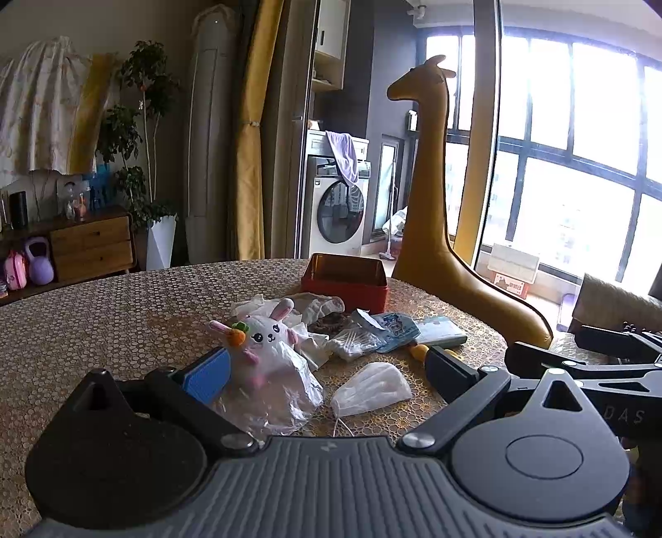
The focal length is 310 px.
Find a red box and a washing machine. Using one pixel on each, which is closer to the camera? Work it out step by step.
Red box: at (334, 271), depth ≈ 79.8 cm
Washing machine: at (334, 206), depth ≈ 215.4 cm
Compare the depths: 79.8 < 215.4
Closer to the camera: red box
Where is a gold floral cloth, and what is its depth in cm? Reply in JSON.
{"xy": [129, 325], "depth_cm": 50.0}
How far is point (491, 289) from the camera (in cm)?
90.8
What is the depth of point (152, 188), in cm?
163.7
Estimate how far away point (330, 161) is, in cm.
199.5
